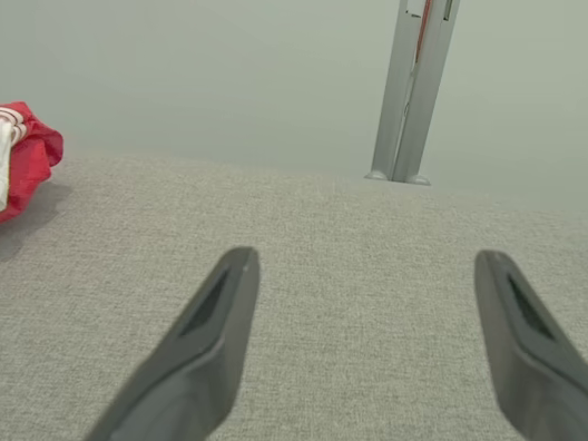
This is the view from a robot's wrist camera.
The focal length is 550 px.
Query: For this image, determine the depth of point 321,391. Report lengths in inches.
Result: About 9.7 inches.
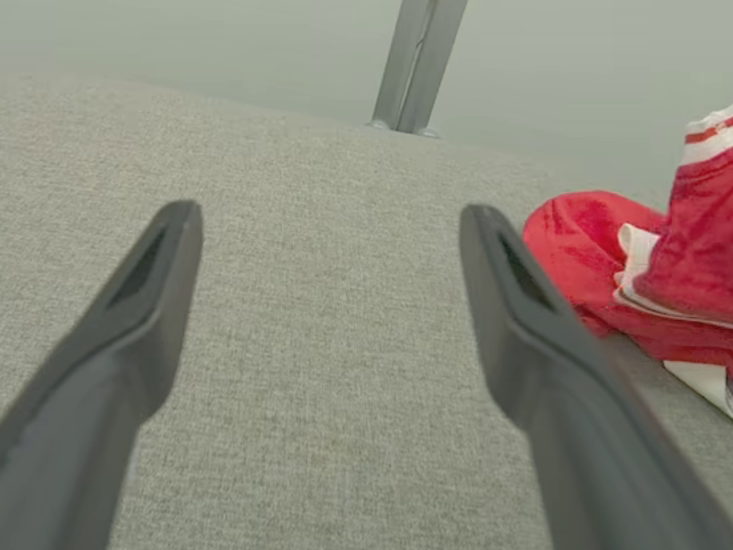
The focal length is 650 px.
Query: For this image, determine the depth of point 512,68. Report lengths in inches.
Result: About 31.2 inches.
